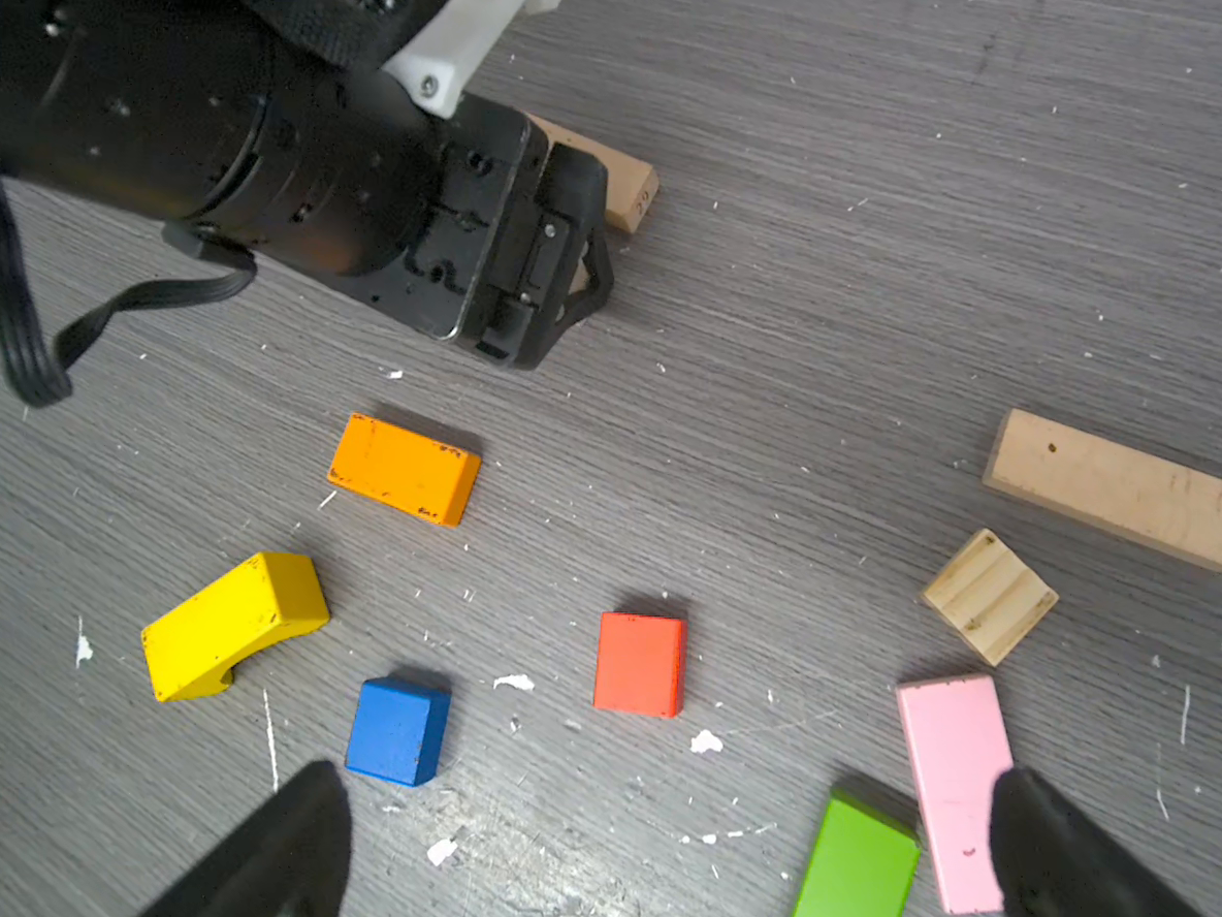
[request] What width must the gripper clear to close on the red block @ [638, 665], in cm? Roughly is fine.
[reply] Somewhere near 3 centimeters.
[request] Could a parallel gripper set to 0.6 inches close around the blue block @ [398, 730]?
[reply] No
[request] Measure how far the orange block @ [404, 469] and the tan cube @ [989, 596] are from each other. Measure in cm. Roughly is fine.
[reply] It comes to 22 centimeters.
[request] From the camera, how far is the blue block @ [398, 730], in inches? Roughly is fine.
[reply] That's 10 inches.
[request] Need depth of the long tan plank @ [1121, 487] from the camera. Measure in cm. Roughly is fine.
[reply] Approximately 22 centimeters.
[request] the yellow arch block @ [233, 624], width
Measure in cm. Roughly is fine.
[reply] About 3 centimeters across.
